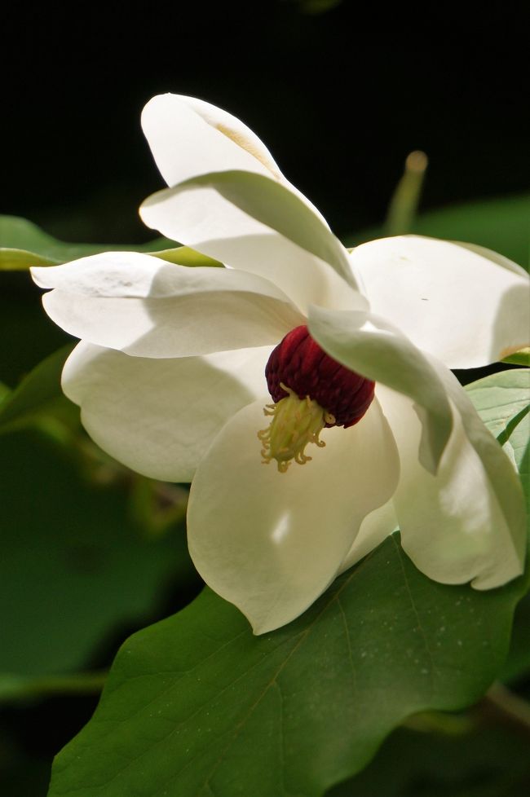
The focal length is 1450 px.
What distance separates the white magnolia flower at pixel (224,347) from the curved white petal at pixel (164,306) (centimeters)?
1.4 centimeters

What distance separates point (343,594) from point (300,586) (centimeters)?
0.8 centimeters

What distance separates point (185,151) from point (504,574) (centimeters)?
8.1 centimeters

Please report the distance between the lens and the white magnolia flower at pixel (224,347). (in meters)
0.233 meters

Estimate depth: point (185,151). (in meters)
0.227 meters

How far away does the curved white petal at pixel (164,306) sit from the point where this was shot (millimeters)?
225 millimeters

